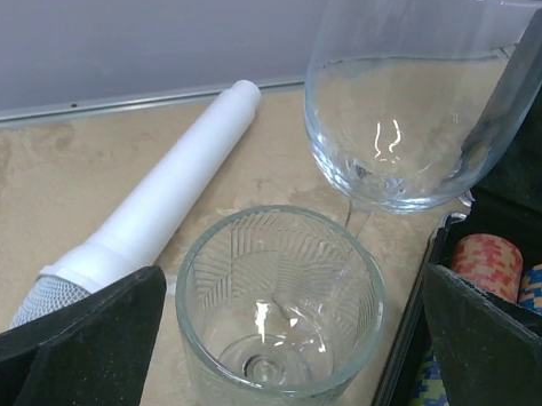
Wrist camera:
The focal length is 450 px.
Operator: Need depth of the surface at <114, 45> from the camera. [cm] A rough figure will do.
Robot: ~37 cm.
Operator: Would the surface at <165, 351> be farther from the viewpoint than the surface at <208, 144>? Return a boolean.
Robot: False
Operator: am i right that the surface at <401, 251> is further from camera than the surface at <372, 176>
Return a boolean.
Robot: True
Operator: Camera distance of the surface at <124, 121> (cm)? A rough figure will do.
Robot: ~34 cm.
Operator: the depth at the surface at <183, 81> (cm)? A rough figure will do.
Robot: ~41 cm.
